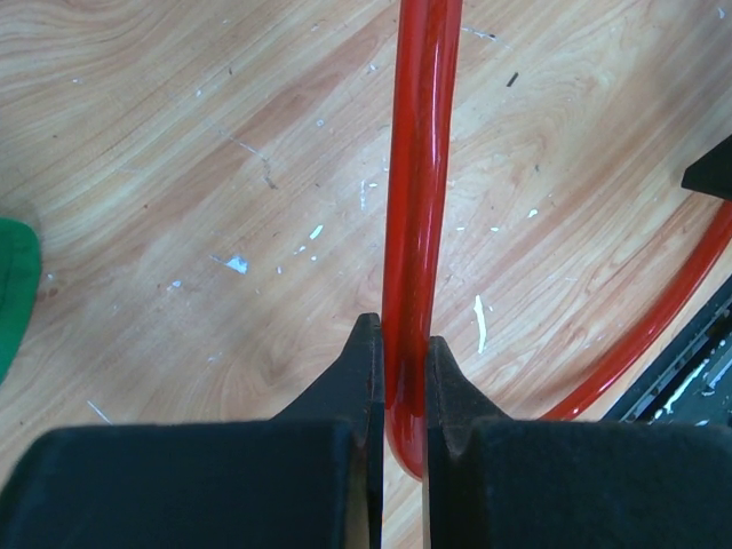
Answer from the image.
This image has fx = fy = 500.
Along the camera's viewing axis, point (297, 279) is 25.5 centimeters out.
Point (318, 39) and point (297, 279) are 11.9 centimeters apart.
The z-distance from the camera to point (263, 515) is 3.3 centimeters.
